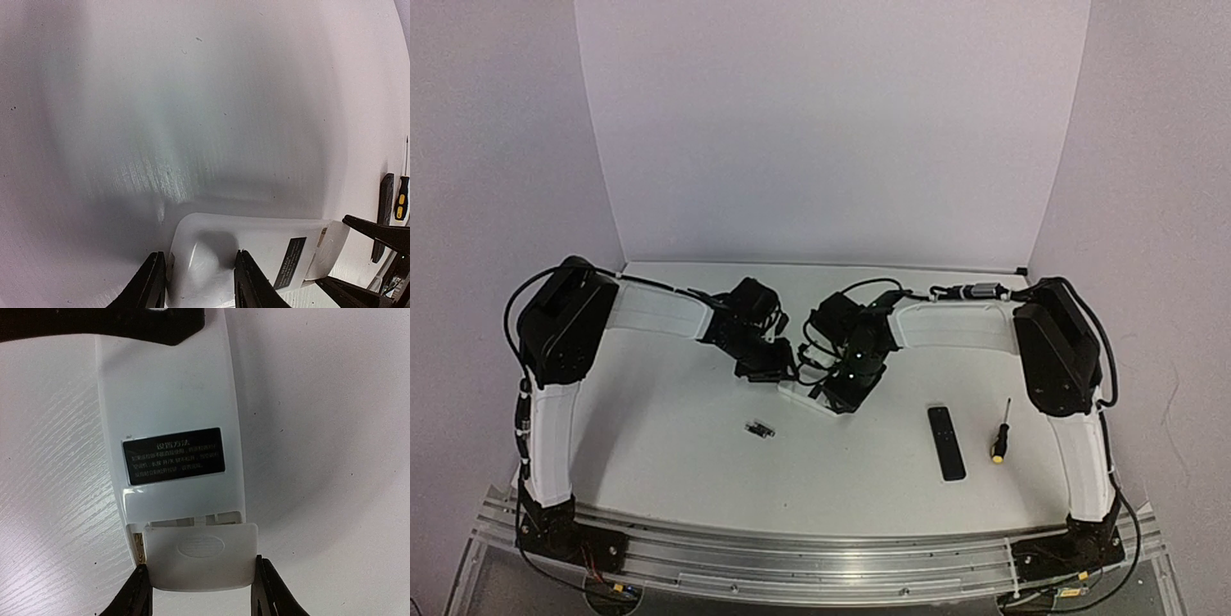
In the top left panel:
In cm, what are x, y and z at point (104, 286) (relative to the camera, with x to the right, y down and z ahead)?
(-4.6, 6.6, 8.6)

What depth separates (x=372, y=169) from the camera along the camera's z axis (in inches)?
7.80

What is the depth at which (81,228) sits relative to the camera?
0.265 feet

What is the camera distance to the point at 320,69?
14.1 centimetres

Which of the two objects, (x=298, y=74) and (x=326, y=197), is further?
(x=326, y=197)

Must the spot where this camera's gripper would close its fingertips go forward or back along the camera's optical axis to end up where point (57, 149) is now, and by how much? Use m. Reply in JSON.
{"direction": "back", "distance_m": 0.018}

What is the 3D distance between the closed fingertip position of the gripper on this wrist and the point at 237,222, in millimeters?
27

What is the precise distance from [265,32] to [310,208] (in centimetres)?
12.6

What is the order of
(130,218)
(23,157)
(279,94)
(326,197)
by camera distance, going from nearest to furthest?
(23,157) → (130,218) → (279,94) → (326,197)

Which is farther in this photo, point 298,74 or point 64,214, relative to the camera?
point 298,74

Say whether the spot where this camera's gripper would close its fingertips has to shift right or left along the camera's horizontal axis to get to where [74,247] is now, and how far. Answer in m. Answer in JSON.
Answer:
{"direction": "left", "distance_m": 0.055}

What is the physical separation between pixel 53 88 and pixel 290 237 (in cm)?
13.8

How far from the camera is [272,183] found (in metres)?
0.124

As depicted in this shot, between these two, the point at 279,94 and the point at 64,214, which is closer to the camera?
the point at 64,214

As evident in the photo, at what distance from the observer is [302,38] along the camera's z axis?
5.15 inches

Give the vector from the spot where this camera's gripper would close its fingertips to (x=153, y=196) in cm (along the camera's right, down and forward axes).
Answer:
(-2.0, -3.2, 0.1)

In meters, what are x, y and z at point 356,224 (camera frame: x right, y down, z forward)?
(0.112, 0.053, 0.122)

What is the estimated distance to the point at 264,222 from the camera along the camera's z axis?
0.110 meters

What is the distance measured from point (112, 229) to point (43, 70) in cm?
7.4

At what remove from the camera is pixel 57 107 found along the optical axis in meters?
0.074

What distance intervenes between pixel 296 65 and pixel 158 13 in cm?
9.3

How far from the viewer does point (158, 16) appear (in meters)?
0.088

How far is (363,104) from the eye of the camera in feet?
0.584

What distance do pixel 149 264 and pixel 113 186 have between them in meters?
0.036

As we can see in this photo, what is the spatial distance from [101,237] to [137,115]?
56 millimetres

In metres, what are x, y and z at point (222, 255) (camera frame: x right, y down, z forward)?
(0.010, 0.047, 0.090)

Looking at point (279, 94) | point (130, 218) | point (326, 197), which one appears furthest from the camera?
point (326, 197)
